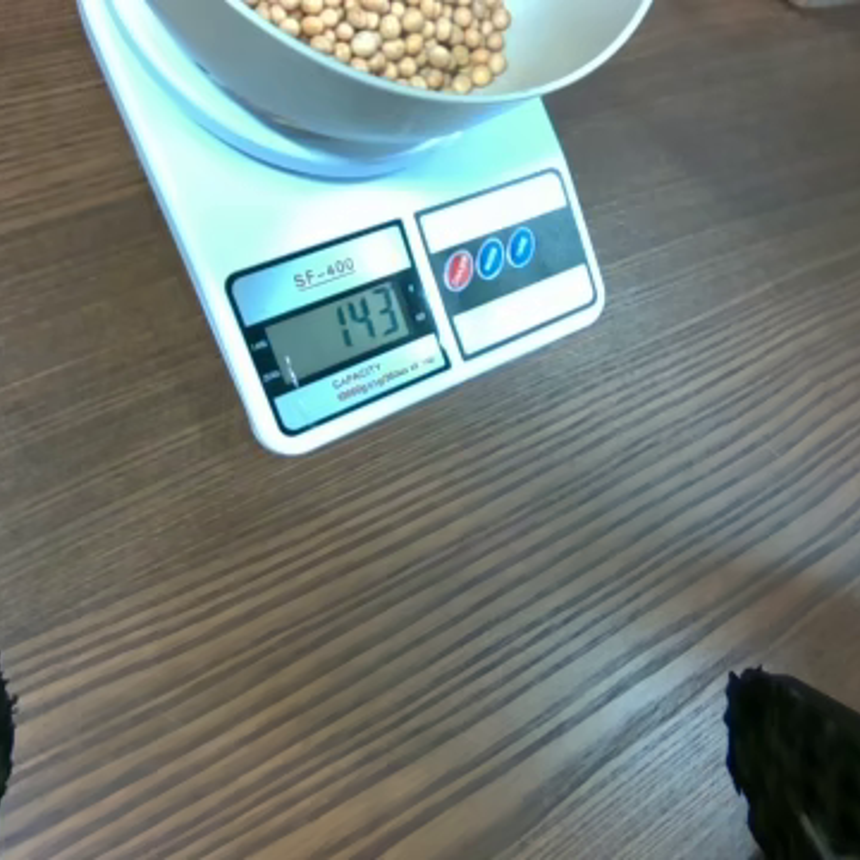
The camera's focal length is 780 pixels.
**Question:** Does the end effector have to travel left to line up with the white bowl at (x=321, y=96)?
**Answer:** Yep

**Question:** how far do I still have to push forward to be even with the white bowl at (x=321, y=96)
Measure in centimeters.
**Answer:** 14.0 cm along the approach axis.

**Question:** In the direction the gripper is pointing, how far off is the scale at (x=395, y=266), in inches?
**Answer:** About 7.7 in.

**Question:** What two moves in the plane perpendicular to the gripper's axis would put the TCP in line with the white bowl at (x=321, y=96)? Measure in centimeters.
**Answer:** It's 1.6 cm to the left and 6.2 cm up in the gripper's frame.

